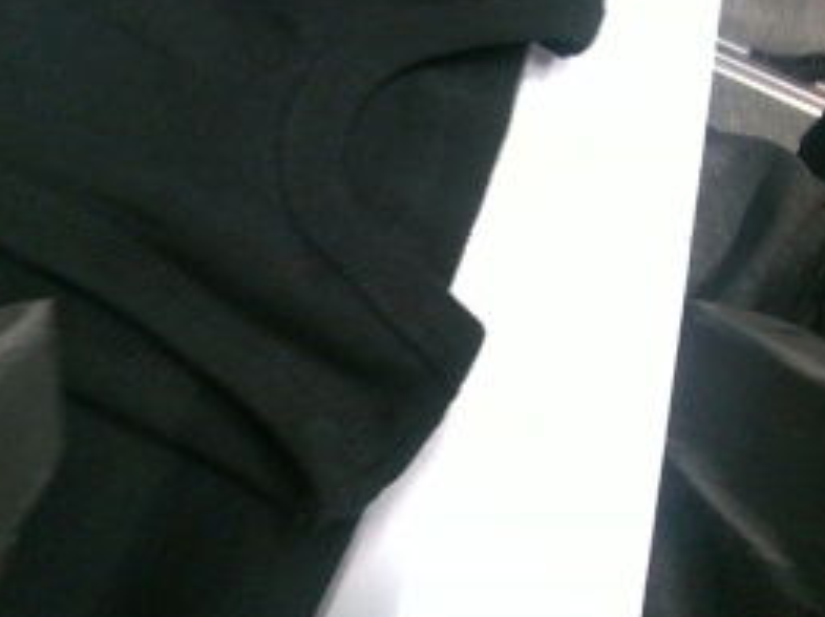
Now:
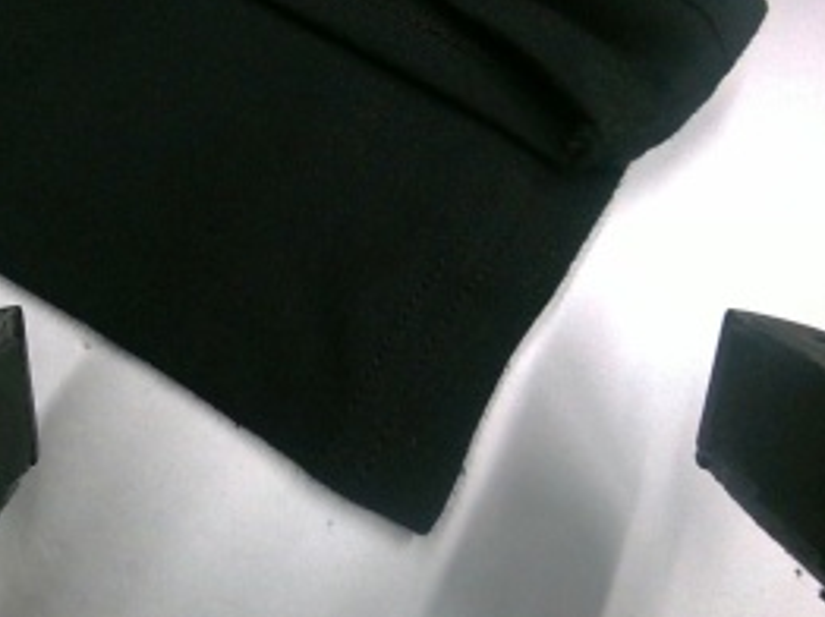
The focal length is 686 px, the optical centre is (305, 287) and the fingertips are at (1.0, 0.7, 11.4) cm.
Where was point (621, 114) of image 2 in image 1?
[342, 478]
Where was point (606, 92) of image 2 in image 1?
[326, 448]
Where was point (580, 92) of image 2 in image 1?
[303, 449]
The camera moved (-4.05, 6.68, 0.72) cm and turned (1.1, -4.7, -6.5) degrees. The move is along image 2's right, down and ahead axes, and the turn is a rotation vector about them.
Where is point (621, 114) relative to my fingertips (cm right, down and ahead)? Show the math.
Same point in image 1: (342, 478)
Lens distortion: small
Without the rotation = (342, 478) rotated by (-1.1, 4.7, 6.5) degrees = (376, 500)
Parallax in y = 500 - 114 = 386 px
Pixels from centre = 500 - 287 = 213 px
Depth = (focal length * move down - pixels from centre * move ahead) / parallax = (686 * 6.68 - 213 * 0.72) / 386 = (4582.48 - 153.36) / 386 = 4429.12 / 386 = 11.5 cm
Right of the camera = (x - centre x) * depth / focal length = (621 - 305) * 11.5 / 686 = 5.3 cm
Down from the camera = (y - centre y) * depth / focal length = (114 - 287) * 11.5 / 686 = -2.9 cm
Offset = (right, down, depth) - fingertips = (5.3, -2.9, 11.5) - (1.0, 0.7, 11.4) = (4.3, -3.6, 0.1) cm
Would the fingertips close on that exact spot? no
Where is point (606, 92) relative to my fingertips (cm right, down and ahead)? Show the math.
Same point in image 1: (326, 448)
Lens distortion: small
Without the rotation = (326, 448) rotated by (-1.1, 4.7, 6.5) degrees = (363, 467)
Parallax in y = 467 - 92 = 375 px
Pixels from centre = 467 - 287 = 180 px
Depth = (focal length * move down - pixels from centre * move ahead) / parallax = (686 * 6.68 - 180 * 0.72) / 375 = (4582.48 - 129.6) / 375 = 4452.88 / 375 = 11.9 cm
Right of the camera = (x - centre x) * depth / focal length = (606 - 305) * 11.9 / 686 = 5.2 cm
Down from the camera = (y - centre y) * depth / focal length = (92 - 287) * 11.9 / 686 = -3.4 cm
Offset = (right, down, depth) - fingertips = (5.2, -3.4, 11.9) - (1.0, 0.7, 11.4) = (4.2, -4.1, 0.5) cm
Would the fingertips close on that exact spot? no
